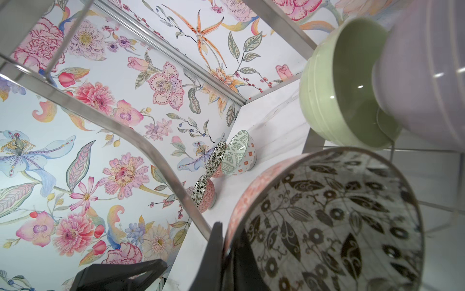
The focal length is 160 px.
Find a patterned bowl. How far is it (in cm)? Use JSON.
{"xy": [241, 164], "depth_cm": 37.0}
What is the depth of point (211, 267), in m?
0.062
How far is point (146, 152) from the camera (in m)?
0.140
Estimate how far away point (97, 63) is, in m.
0.563
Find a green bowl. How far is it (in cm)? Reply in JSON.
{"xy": [339, 107], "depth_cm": 12.9}
